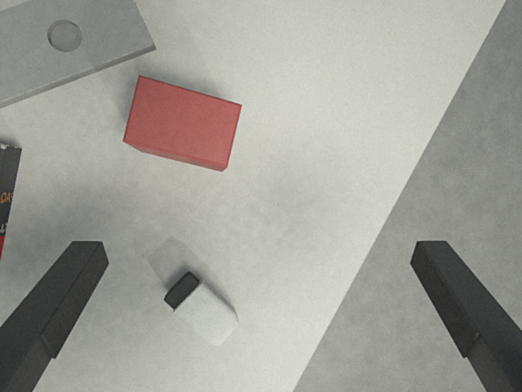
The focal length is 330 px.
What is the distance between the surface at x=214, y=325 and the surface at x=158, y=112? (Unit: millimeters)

132 mm

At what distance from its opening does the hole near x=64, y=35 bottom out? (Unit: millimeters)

5 mm

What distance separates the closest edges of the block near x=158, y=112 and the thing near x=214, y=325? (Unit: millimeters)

68 mm

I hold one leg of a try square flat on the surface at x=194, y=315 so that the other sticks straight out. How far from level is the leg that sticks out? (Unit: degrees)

90 degrees

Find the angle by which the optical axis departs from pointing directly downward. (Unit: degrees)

10 degrees

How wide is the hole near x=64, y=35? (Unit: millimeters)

19 mm

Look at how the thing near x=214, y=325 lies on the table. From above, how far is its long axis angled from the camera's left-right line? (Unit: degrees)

46 degrees

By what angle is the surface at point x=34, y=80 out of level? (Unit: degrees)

0 degrees

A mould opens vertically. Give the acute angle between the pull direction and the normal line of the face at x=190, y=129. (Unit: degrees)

0 degrees

